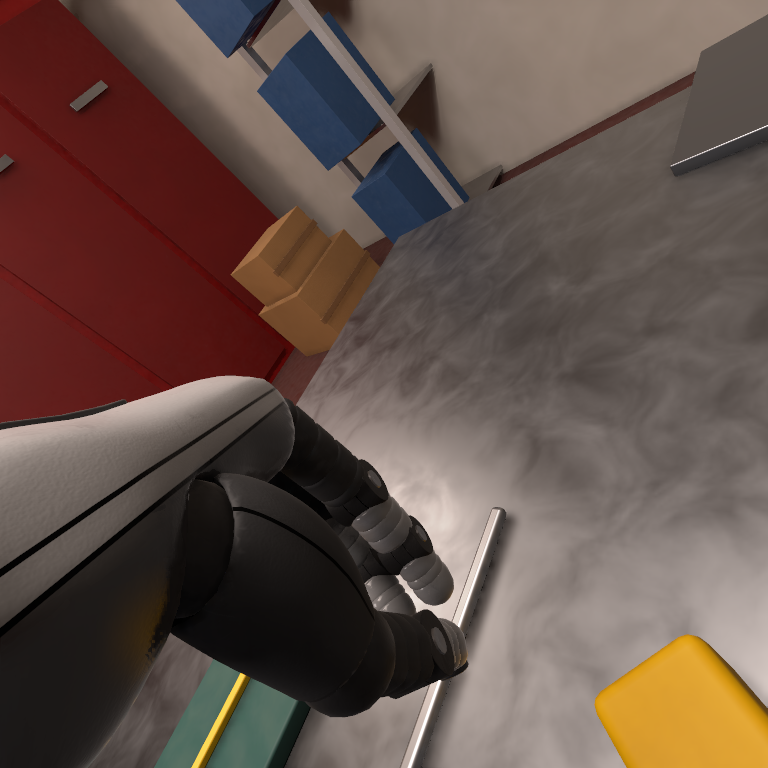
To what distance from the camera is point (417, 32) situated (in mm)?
2670

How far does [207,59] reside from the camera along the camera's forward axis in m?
3.383

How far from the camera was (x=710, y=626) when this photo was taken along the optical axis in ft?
0.854

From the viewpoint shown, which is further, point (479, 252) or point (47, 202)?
point (47, 202)

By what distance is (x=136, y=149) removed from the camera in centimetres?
321.8

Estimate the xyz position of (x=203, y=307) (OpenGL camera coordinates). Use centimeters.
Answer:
(-121.5, 51.5, -337.9)

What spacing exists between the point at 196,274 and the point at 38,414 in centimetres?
126.8

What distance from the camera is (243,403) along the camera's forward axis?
0.112 m

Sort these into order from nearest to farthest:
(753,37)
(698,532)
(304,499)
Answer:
(304,499) → (698,532) → (753,37)

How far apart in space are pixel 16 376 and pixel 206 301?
1.165 m

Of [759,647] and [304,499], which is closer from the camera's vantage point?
[304,499]

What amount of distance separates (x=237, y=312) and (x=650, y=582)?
11.482 ft

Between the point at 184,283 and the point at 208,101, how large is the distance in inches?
57.20

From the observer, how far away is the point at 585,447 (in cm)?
38.5

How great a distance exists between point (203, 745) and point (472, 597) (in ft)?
0.913

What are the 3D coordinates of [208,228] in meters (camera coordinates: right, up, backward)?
(-1.211, 1.073, -3.462)

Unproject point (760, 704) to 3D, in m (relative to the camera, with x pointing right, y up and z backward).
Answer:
(0.150, -0.128, -0.200)

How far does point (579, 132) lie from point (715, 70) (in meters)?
2.482

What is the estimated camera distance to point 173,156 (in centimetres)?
336.3

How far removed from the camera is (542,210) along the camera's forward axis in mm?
679

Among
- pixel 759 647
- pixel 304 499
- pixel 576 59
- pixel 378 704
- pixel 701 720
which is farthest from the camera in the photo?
pixel 576 59

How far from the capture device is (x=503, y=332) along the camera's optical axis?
22.04 inches

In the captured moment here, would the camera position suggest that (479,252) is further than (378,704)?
Yes
